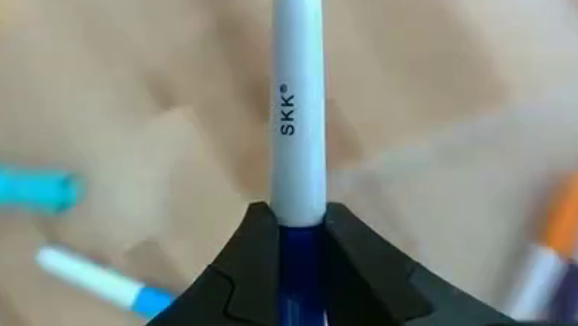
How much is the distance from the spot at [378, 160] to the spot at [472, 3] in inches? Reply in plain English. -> The segment joining the spot at [378, 160] and the spot at [472, 3] has a length of 3.4 in.
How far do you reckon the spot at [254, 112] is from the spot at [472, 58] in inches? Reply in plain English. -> Taking depth into account, the spot at [254, 112] and the spot at [472, 58] are 4.1 in apart.
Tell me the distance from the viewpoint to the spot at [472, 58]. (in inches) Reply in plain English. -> The spot at [472, 58] has a depth from the camera of 9.0 in.
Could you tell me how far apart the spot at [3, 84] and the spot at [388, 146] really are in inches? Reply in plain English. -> The spot at [3, 84] and the spot at [388, 146] are 7.2 in apart.
